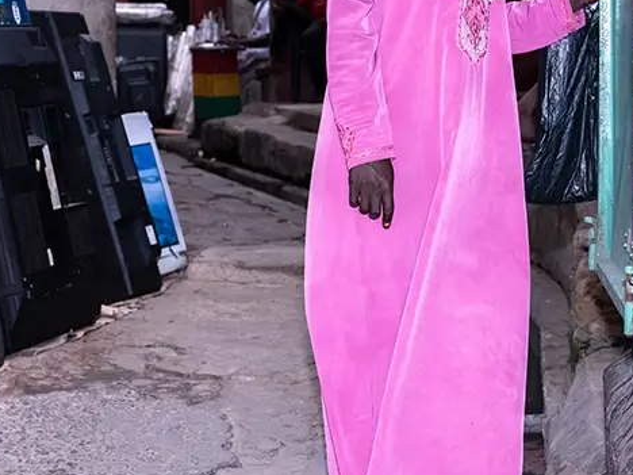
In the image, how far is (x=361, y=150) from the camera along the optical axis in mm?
3145

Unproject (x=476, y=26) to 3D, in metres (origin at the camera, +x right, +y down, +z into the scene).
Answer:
(0.32, -0.42, 3.21)

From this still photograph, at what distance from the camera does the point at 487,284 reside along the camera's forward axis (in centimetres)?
319

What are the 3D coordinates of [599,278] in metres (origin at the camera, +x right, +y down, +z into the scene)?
(0.68, 0.09, 4.00)

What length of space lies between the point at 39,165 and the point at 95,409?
1529 mm

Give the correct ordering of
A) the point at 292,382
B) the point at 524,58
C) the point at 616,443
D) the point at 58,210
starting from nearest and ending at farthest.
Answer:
the point at 616,443 → the point at 292,382 → the point at 58,210 → the point at 524,58

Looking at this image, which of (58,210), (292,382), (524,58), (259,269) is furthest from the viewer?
(524,58)

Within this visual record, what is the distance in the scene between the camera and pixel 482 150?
126 inches

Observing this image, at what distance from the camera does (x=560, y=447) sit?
3434mm

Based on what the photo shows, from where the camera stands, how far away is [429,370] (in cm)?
316

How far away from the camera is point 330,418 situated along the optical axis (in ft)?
11.0

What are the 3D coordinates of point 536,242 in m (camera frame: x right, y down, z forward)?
(0.87, 0.02, 6.56)

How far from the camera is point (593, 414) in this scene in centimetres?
339

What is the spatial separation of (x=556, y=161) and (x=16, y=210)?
88.6 inches

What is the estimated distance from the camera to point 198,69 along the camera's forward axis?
1402 cm

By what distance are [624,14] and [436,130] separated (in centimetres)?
43

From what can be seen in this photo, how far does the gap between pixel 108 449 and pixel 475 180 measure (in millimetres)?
1383

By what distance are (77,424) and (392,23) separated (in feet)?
5.39

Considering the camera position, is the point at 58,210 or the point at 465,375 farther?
the point at 58,210

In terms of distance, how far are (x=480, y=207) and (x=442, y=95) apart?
0.23m

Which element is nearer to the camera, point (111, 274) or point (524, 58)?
point (111, 274)

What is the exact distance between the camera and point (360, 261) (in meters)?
3.29
